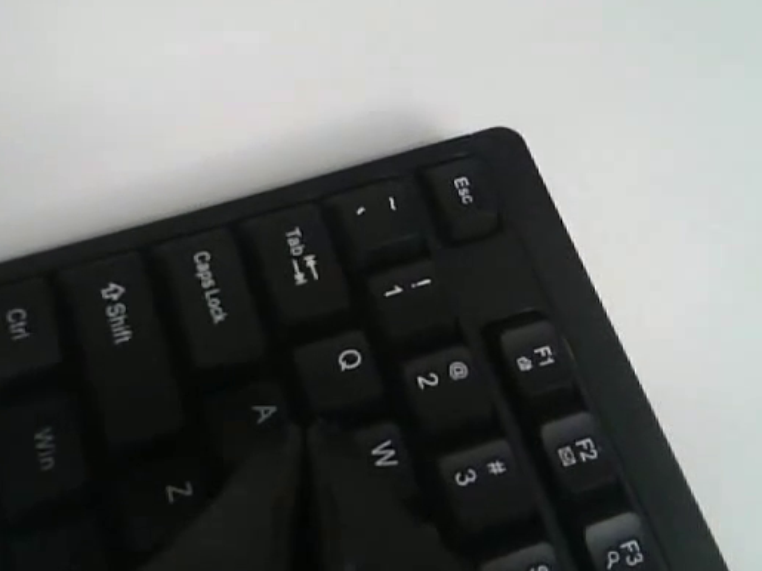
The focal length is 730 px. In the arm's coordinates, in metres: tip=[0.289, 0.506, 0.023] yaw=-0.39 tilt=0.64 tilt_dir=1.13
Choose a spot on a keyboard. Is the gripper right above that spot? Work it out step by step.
Keyboard: pixel (404, 298)
Spot straight below the gripper: (291, 516)
Error right in the picture ≈ 0.022 m
Error up in the picture ≈ 0.042 m
Picture right, in the arm's axes = (cos(yaw), sin(yaw)) = (cos(-0.39), sin(-0.39)) = (0.925, -0.380)
Picture up, in the arm's axes = (-sin(yaw), cos(yaw)) = (0.380, 0.925)
Move = error right × picture right + error up × picture up = 0.022 × (0.925, -0.380) + 0.042 × (0.380, 0.925) = (0.036, 0.030) m
New position = tip + move = (0.289, 0.506) + (0.036, 0.030) = (0.325, 0.536) m
Length of the move = √(0.036² + 0.030²) = 0.047 m
Lined up (within 0.02 m)? 0.047 ≥ 0.02, so no
